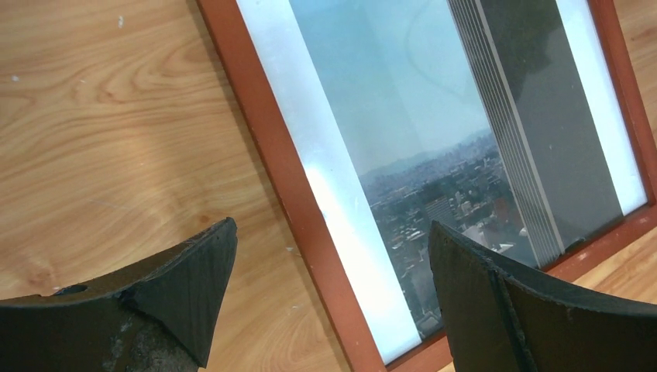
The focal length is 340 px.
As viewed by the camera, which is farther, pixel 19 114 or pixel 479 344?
pixel 19 114

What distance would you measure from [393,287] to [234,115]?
0.528 ft

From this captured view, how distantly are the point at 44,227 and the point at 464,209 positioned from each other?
27.4cm

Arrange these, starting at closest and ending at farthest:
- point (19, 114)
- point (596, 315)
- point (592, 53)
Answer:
1. point (596, 315)
2. point (19, 114)
3. point (592, 53)

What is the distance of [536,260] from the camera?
0.280m

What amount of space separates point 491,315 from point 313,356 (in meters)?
0.172

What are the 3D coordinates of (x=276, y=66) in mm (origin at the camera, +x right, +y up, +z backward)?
(-38, 79, -215)

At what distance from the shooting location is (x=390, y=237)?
0.780 feet

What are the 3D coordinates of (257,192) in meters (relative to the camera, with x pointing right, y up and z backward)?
(-0.051, -0.002, -0.222)

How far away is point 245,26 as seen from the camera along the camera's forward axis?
0.208 meters

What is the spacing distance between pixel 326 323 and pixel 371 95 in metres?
0.163

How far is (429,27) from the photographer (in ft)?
0.821

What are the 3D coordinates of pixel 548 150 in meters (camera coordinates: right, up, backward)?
(0.185, 0.033, -0.286)

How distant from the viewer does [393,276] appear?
0.783 ft

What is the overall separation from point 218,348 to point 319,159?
138 millimetres

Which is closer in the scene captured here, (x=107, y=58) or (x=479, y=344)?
(x=479, y=344)

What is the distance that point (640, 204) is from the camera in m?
0.316

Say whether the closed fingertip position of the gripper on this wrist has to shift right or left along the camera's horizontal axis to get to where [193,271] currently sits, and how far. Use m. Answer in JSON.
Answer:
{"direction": "left", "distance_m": 0.042}

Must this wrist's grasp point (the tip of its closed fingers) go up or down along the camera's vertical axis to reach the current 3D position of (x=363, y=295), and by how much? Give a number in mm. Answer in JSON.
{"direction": "down", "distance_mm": 56}

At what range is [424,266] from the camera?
0.816ft

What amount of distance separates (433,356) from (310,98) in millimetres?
203

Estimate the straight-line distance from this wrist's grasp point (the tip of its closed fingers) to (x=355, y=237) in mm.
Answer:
83

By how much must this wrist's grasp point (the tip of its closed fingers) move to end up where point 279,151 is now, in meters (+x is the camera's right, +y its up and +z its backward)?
(-0.033, 0.041, -0.062)

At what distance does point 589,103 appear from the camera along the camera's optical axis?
0.976 ft

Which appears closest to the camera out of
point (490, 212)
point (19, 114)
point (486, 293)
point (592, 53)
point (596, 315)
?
point (596, 315)

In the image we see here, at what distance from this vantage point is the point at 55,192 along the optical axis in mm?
190

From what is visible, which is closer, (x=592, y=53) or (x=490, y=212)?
(x=490, y=212)
